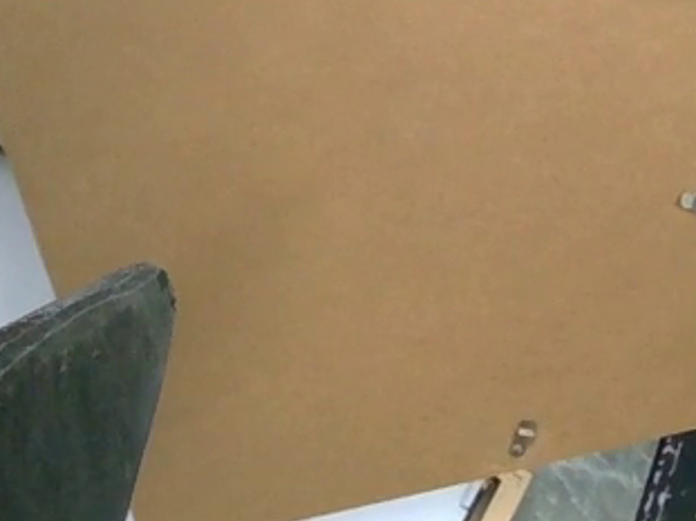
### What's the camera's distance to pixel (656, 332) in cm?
43.7cm

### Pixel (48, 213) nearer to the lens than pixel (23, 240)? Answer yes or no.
yes

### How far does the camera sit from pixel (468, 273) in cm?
42.6cm

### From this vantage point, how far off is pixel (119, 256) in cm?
42.5cm

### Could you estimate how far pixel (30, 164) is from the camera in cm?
40.9cm

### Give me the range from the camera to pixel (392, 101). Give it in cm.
39.5cm

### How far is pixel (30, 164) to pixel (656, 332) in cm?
28.1cm

